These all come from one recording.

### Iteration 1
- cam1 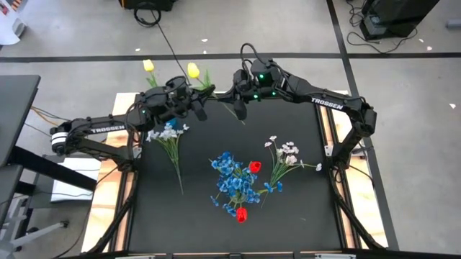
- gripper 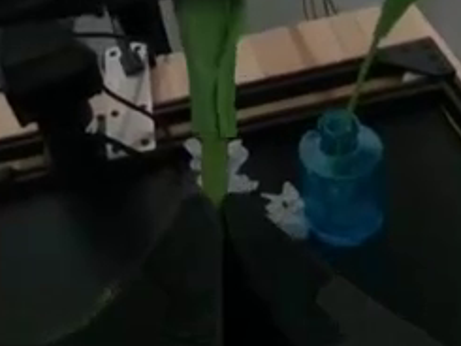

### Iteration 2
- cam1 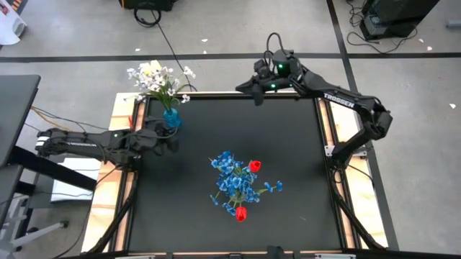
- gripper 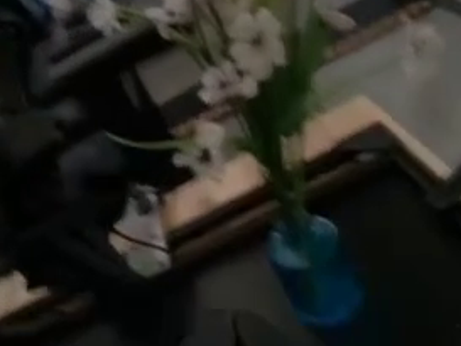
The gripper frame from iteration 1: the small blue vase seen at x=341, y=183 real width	0.059 m
